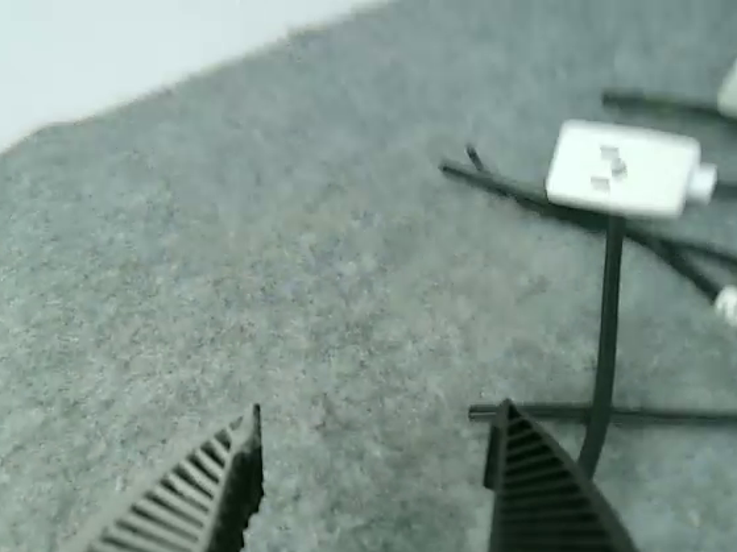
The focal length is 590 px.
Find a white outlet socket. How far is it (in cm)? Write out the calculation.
Location: (619, 170)
Edges: (615, 214), (631, 127)
Span in the image = √((631 - 615)² + (214 - 127)²) = 88 px
Physical span ≈ 3.3 cm
Distance from the camera = focal length · physical span / span in the image = 590 · 3.3 / 88 = 22.1 cm
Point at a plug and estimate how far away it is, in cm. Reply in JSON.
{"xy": [732, 99], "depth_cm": 24.8}
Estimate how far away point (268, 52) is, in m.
0.40
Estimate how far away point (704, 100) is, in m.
0.27
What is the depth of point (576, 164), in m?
0.24
